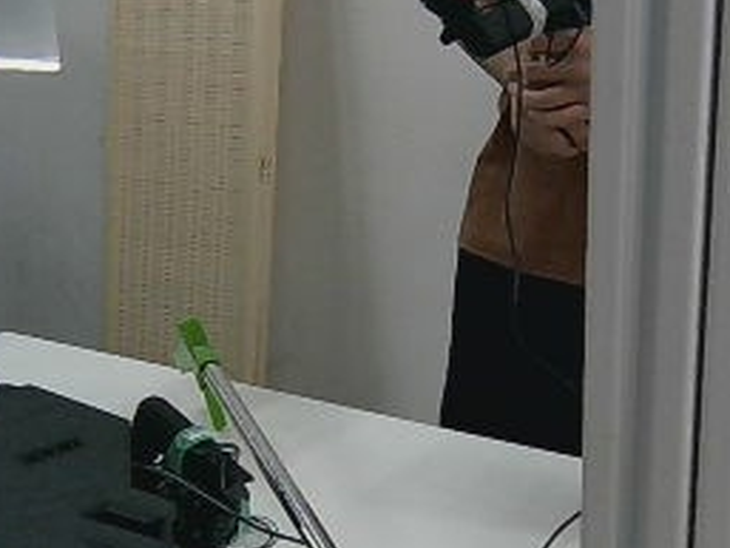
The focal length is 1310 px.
Q1. Say how far the point at (311,452) is from the point at (231,242). Measure in cm. Leave out the unit.
A1. 149.8

Q2. Okay, how far behind the point at (151,418) does the point at (186,299) sit? Measure in cm. Leave out the unit.
A2. 170.2

Q3. Could you work out the distance between the point at (1,404) and the point at (640,174)? Measure in cm. Leave out the unit.
A3. 64.6

Q4. How far is the point at (231,242) from me, looking through this camera? Measure in cm. Leave out the unit.
A4. 265.8

Q5. The point at (311,452) nearer to the lens than the point at (640,174)? Write 1 for yes and 0 for no.
A5. 0

Q6. Tell me the distance between the point at (208,313) and the point at (186,299). Measure in cm. Leave out the unit.
A6. 6.0

